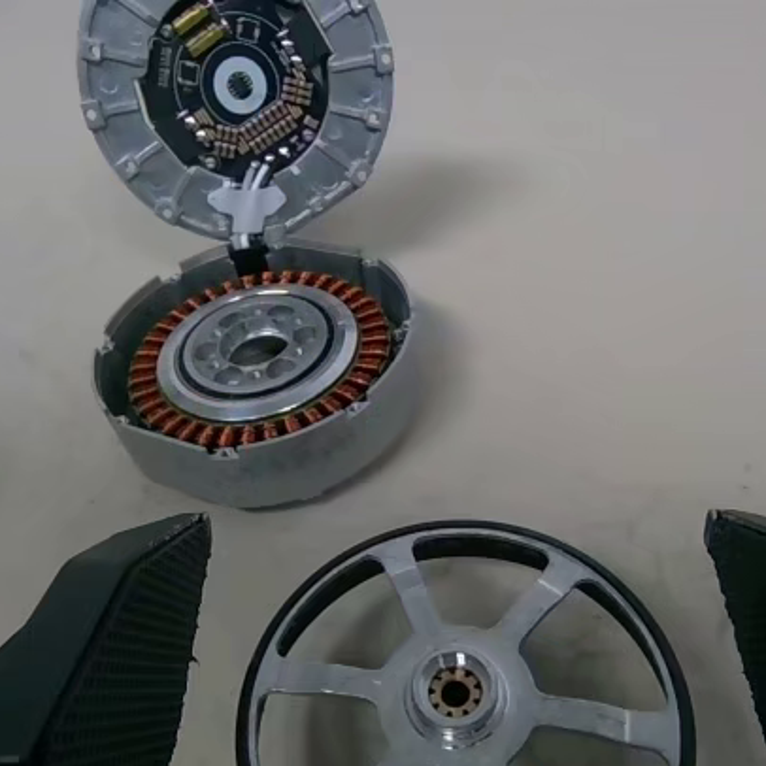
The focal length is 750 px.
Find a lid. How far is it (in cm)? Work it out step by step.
Location: (240, 112)
Edges: (87, 123), (387, 123)
Span in the image = 387 - 87 = 300 px
Real span ≈ 8.8 cm
Distance from the camera = focal length * real span / span in the image = 750 * 8.8 / 300 = 22.0 cm
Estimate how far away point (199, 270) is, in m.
0.230
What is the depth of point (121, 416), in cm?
20.6
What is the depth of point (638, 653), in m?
0.157
